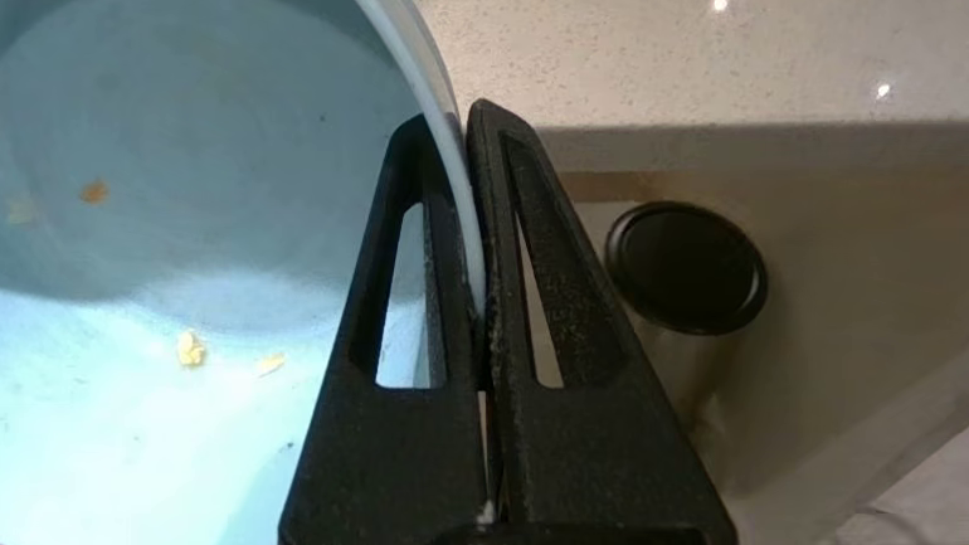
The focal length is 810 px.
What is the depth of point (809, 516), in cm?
99.5
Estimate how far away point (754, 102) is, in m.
0.452
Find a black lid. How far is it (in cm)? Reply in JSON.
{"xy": [686, 266], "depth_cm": 102.4}
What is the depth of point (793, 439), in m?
1.011
